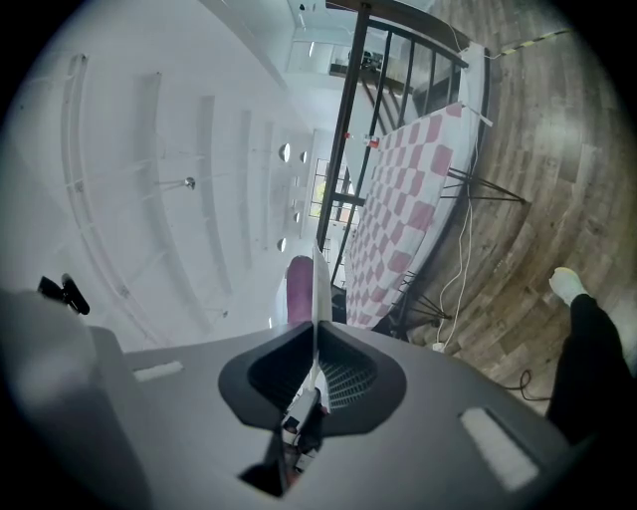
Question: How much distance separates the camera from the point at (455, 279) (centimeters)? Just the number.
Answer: 89.8

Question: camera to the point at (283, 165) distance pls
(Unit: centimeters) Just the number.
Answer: 541.0

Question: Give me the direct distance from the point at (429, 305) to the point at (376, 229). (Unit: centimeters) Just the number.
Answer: 80.9

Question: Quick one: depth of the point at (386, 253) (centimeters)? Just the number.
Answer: 59.6

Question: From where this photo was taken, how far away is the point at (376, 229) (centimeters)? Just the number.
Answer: 75.3

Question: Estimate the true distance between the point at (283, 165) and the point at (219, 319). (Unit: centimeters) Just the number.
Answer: 582.1

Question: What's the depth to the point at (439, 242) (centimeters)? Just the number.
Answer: 109.2

